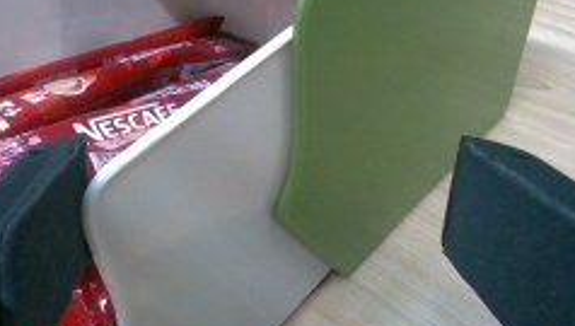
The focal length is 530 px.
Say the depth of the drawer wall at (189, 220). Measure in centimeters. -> Along the camera's viewing axis, the drawer wall at (189, 220) is 11.8 centimeters out.
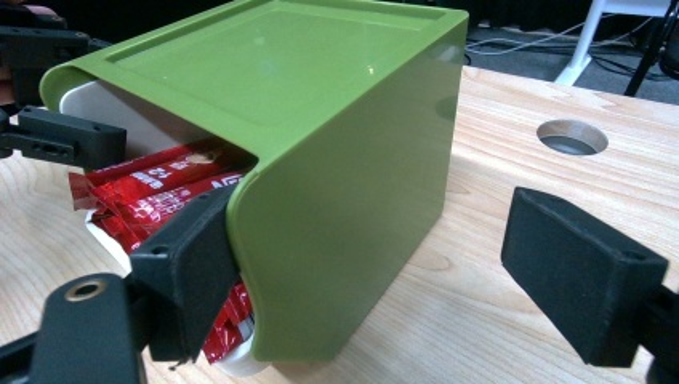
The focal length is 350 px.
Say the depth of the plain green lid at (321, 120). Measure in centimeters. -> Along the camera's viewing axis, the plain green lid at (321, 120) is 9.8 centimeters out.
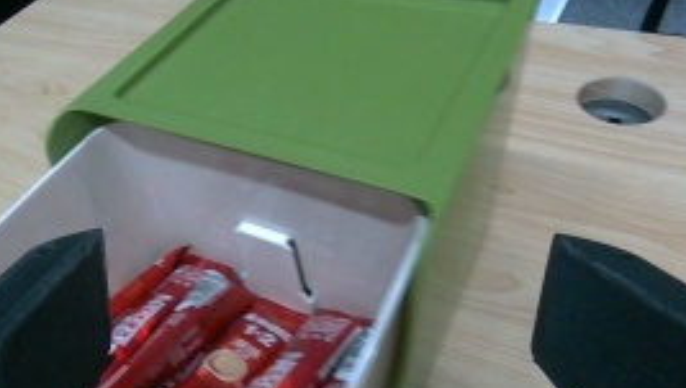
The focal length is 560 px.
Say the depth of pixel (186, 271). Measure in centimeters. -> Along the camera's viewing axis, pixel (186, 271) is 24.3 centimeters out.
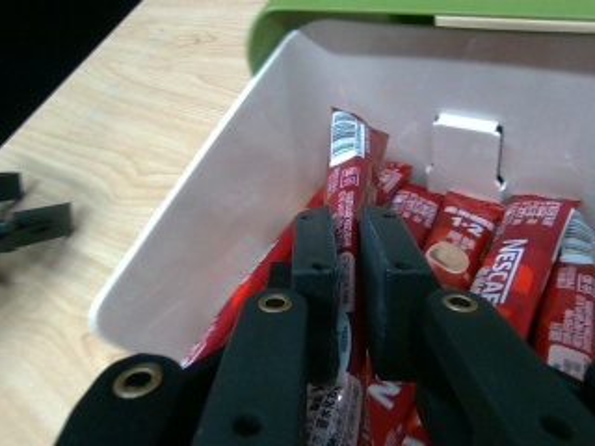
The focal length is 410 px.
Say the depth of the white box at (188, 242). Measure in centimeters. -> Along the camera's viewing axis, the white box at (188, 242) is 13.7 centimeters out.
